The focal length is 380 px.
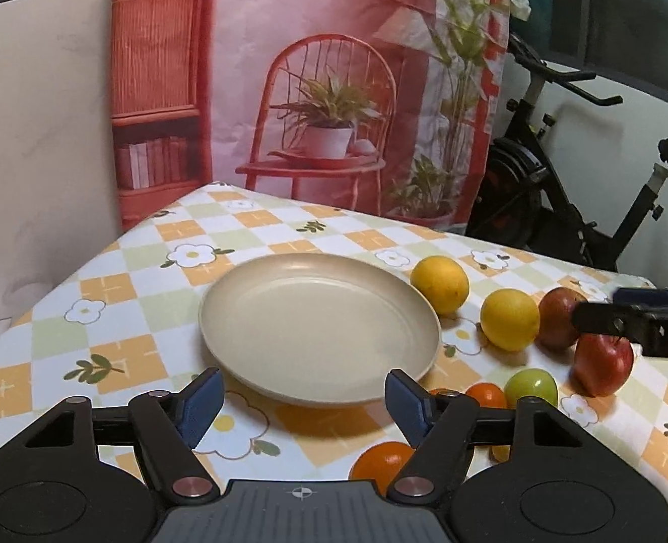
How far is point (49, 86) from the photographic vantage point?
0.698 m

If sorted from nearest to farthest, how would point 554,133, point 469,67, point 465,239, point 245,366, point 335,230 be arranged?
point 245,366, point 335,230, point 465,239, point 469,67, point 554,133

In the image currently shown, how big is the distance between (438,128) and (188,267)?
3.336 feet

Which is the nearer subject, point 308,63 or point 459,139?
point 308,63

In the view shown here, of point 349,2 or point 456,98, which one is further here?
point 456,98

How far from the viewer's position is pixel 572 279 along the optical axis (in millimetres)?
498

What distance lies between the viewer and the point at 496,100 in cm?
121.7

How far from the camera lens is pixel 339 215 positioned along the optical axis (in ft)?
1.859

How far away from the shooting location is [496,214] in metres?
1.429

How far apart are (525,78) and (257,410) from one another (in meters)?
1.569

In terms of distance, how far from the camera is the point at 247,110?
79.1cm

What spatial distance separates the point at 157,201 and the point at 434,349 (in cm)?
71.0

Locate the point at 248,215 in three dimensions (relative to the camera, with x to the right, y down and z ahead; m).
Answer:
(-0.121, -0.080, 0.526)

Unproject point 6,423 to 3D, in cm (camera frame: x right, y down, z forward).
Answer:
(-22.7, 10.5, 17.2)

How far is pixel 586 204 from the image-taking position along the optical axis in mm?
1322

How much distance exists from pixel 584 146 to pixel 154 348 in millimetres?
1683

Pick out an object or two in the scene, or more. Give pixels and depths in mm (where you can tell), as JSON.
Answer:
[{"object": "exercise bike", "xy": [562, 198]}, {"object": "beige plate", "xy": [318, 322], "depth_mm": 323}, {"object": "green fruit", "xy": [531, 386], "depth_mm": 232}]

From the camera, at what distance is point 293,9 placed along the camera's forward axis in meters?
0.715
